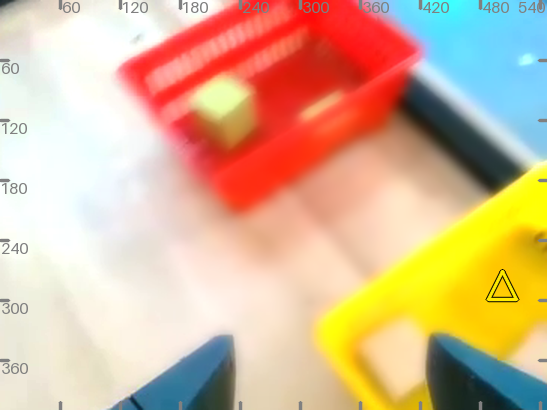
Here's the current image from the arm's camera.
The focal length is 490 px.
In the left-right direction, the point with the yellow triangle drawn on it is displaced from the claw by 0.111 meters to the right.
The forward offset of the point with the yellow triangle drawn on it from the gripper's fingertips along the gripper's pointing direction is 0.158 meters.
